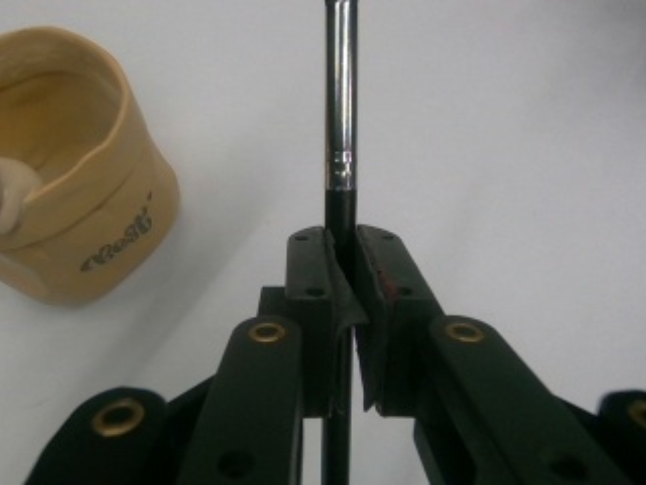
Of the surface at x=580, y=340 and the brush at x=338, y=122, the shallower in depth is the brush at x=338, y=122.
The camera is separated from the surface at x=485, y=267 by 213 mm.
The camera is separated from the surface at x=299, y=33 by 257 mm.
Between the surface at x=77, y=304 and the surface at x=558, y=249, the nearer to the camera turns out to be the surface at x=77, y=304.
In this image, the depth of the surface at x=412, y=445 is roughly 180 mm.
